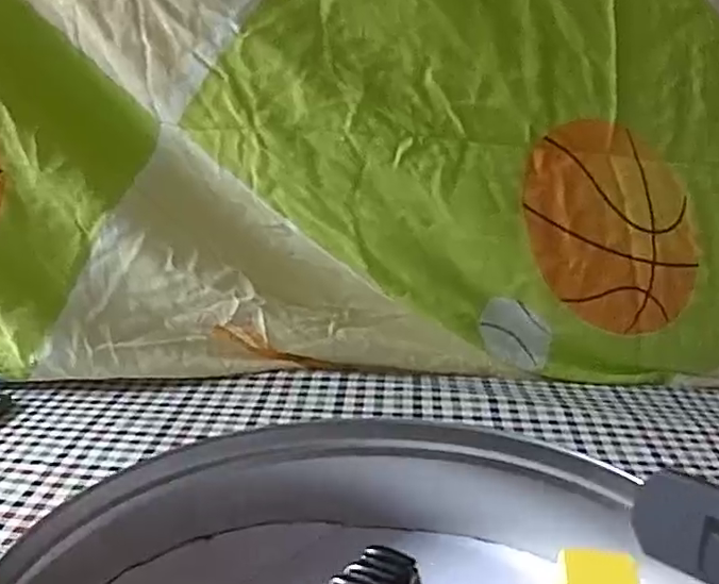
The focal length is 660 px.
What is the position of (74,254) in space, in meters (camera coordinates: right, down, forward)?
(-0.205, -0.033, 0.446)

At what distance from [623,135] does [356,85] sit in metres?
0.19

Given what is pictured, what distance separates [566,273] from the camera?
0.47 meters

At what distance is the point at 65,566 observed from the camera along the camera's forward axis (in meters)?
0.21

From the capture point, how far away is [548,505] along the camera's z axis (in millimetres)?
267

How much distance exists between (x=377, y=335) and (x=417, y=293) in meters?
0.05

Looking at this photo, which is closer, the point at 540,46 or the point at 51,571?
the point at 51,571

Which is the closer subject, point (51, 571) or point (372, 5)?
point (51, 571)

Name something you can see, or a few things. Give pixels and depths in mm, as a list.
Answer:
- round metal tray (345,446): 281 mm

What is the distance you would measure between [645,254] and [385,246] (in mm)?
197

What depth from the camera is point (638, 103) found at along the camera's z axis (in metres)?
0.43

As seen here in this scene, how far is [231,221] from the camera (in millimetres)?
460

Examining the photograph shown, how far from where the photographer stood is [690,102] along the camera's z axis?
0.43 m

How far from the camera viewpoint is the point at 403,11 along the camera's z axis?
0.41m

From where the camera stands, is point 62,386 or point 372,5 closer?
point 372,5

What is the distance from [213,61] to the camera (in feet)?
1.36

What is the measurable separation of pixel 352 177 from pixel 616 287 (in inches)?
8.27

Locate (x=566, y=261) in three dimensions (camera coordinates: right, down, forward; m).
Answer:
(0.151, -0.027, 0.460)
